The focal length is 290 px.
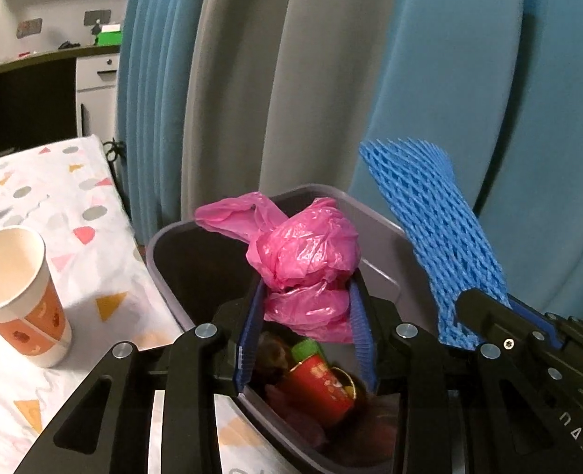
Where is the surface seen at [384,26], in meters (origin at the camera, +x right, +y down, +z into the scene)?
(0.094, -0.215, 0.222)

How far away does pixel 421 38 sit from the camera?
193 millimetres

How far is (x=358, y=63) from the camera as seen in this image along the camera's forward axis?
250 mm

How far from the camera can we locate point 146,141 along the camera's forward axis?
2.002 feet

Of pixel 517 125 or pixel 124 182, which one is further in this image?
pixel 124 182

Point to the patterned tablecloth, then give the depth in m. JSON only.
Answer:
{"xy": [91, 200], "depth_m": 0.283}

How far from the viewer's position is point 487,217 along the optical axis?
0.224 metres

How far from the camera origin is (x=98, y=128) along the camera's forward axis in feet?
3.241

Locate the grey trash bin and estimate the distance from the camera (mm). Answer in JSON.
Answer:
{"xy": [180, 271], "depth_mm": 214}

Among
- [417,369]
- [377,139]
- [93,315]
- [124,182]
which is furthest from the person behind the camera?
[124,182]

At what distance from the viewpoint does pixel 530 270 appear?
0.583 ft

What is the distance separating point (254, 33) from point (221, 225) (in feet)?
0.901

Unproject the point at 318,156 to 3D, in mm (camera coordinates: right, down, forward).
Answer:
(31, -92, 317)

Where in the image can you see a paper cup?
(13, 289)

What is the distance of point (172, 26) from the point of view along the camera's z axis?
363 mm

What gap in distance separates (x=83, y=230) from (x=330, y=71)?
1.017 ft

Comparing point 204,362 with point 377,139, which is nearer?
point 204,362

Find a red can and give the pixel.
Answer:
(319,383)

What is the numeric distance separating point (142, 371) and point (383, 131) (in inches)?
11.09

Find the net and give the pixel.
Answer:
(437, 220)

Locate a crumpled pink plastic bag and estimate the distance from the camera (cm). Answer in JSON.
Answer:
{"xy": [305, 257], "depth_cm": 10.9}

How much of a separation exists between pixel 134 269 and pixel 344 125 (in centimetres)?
25.8

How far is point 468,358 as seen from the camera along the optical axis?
0.224 feet
